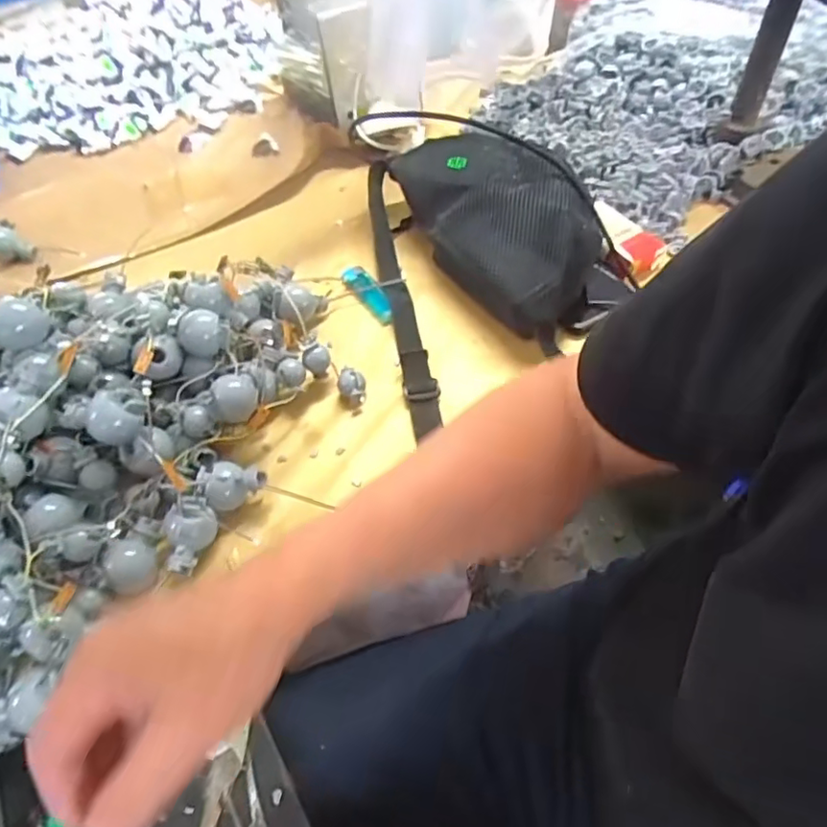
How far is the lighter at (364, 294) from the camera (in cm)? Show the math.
Edge pixels: (343, 271), (391, 321)
True size ≈ 6.9 cm
Size in pixels = √((391 − 343)² + (321 − 271)²) = 69 px
Focal length ≈ 590 px
Distance from the camera = focal length × true size / size in pixels = 590 × 6.9 / 69 = 59.0 cm
